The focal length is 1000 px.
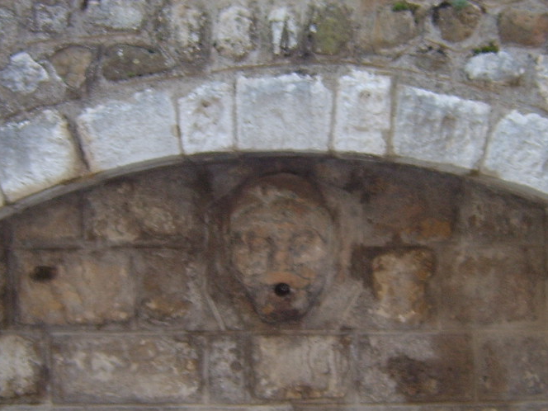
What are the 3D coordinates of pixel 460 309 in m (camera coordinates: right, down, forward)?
(0.61, 0.34, 3.26)

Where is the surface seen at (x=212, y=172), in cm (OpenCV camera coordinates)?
(-20, -10, 327)

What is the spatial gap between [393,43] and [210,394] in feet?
4.10

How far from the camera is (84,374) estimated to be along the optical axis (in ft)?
10.6

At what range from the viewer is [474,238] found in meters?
3.28

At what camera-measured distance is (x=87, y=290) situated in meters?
3.25

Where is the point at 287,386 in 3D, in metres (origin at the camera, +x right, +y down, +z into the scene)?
(0.04, 0.59, 3.22)

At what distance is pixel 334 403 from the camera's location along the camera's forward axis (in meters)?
3.22

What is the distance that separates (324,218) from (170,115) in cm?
61

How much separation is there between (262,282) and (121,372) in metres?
0.56

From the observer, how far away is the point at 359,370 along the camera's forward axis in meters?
3.24

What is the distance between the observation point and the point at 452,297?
129 inches

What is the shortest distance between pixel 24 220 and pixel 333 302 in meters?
1.05

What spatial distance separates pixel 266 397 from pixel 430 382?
21.2 inches

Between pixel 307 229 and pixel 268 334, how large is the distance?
376 mm

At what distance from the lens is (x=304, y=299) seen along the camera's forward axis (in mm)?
3170

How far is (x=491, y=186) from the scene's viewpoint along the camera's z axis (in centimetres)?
318

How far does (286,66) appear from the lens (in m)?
3.00
